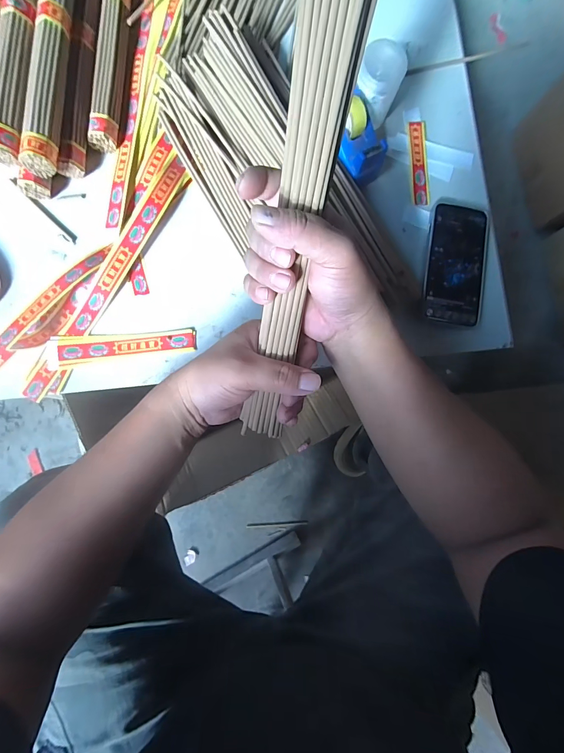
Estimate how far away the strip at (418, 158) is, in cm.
44.6
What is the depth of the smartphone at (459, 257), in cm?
43.0
